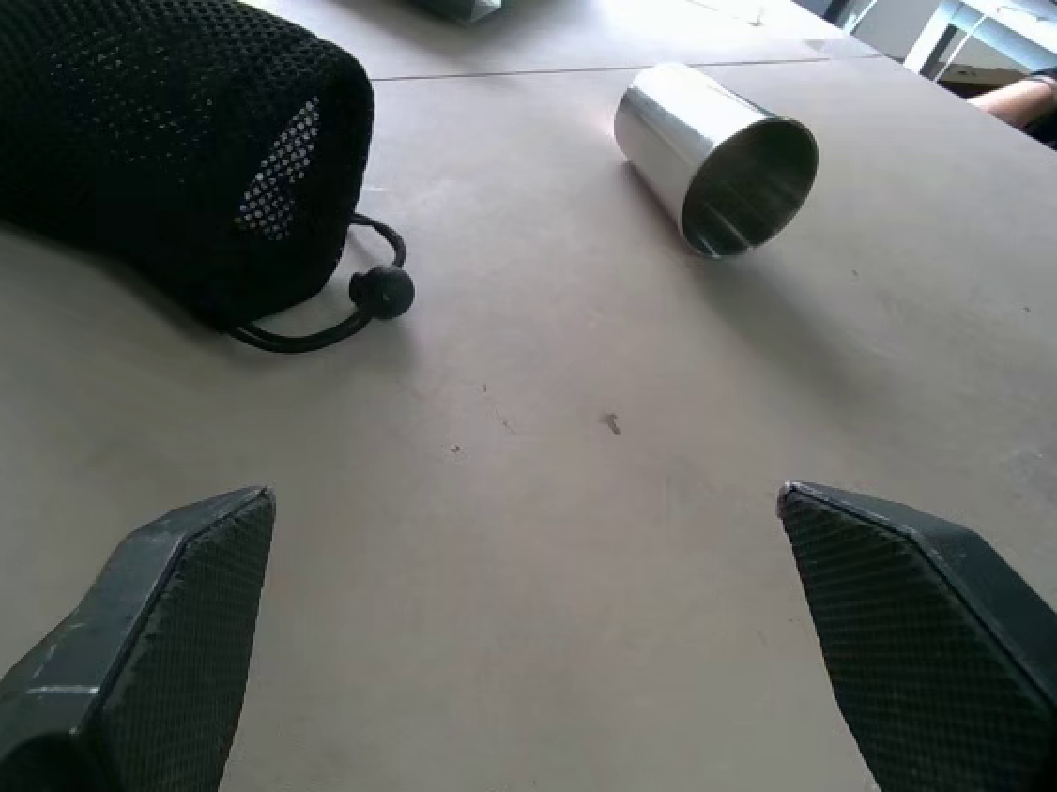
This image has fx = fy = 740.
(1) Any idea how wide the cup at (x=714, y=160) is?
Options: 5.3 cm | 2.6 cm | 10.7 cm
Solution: 5.3 cm
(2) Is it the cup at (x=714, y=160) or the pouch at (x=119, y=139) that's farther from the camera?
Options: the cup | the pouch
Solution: the cup
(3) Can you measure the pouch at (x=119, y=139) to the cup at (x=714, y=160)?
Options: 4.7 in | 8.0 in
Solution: 8.0 in
